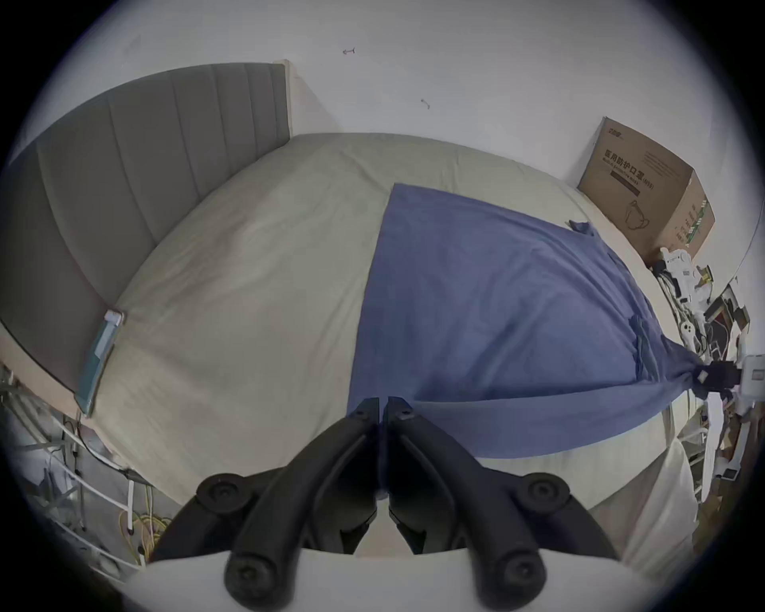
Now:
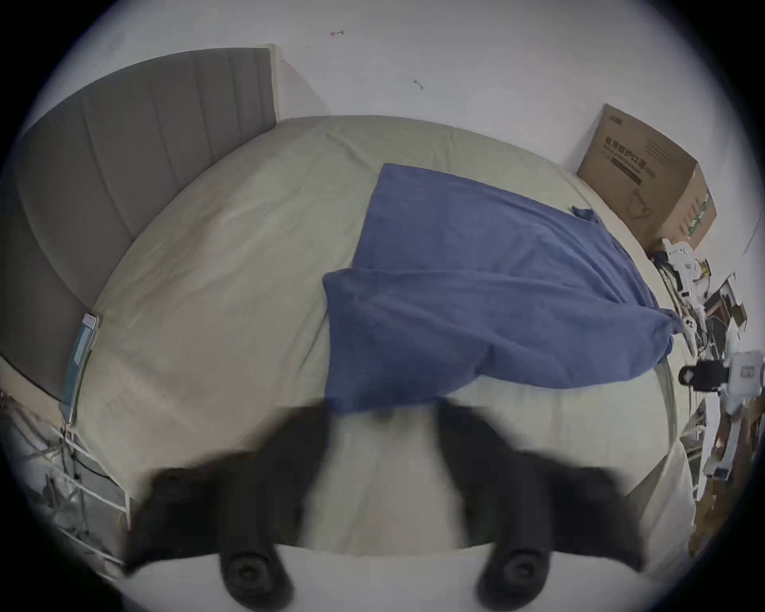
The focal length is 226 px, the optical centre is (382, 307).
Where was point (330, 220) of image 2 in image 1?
[348, 236]
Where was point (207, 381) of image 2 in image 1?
[239, 372]
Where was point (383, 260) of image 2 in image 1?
[395, 273]
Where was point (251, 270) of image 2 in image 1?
[278, 278]
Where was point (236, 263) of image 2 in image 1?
[264, 271]
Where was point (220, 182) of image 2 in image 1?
[241, 194]
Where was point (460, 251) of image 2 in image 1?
[463, 265]
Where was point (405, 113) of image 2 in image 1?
[413, 131]
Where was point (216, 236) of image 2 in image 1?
[242, 246]
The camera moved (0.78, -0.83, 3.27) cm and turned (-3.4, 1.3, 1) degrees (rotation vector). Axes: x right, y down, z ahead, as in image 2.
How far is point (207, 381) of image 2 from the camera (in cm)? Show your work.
In image 1: (239, 372)
Lens distortion: too large to triangulate
Estimated depth: about 13.9 cm
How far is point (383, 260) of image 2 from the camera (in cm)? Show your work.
In image 1: (395, 273)
Lens distortion: small
Corrected for the turn = (395, 273) rotated by (3.4, -1.3, -1) degrees = (389, 259)
Parallax in x = 389 - 383 = 6 px, too small to triangulate
Estimated depth: about 22.3 cm
